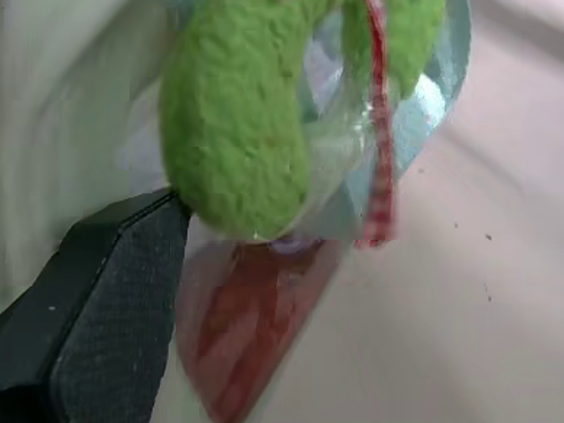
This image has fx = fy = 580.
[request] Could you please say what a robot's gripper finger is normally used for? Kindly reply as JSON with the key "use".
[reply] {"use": "gripping and holding objects"}
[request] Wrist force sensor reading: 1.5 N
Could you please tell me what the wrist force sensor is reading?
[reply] The wrist force sensor is reading 1.5 N.
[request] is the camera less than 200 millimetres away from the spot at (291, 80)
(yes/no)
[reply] yes
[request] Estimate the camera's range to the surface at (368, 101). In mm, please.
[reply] 119 millimetres
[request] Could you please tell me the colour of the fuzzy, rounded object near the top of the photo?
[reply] Bright green
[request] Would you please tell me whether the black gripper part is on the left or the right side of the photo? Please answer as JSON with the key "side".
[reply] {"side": "left"}
